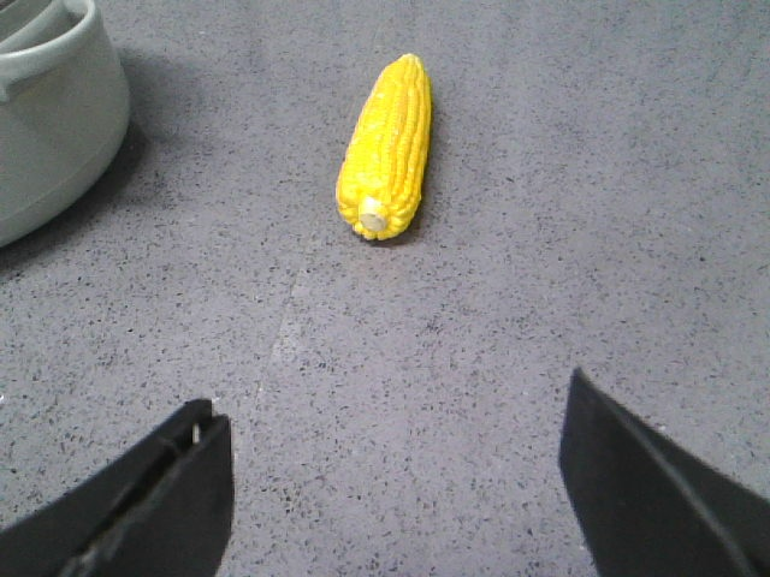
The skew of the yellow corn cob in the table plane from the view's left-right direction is 81°.
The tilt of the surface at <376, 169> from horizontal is 8°.
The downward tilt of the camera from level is 52°.
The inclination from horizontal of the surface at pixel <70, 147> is 89°.
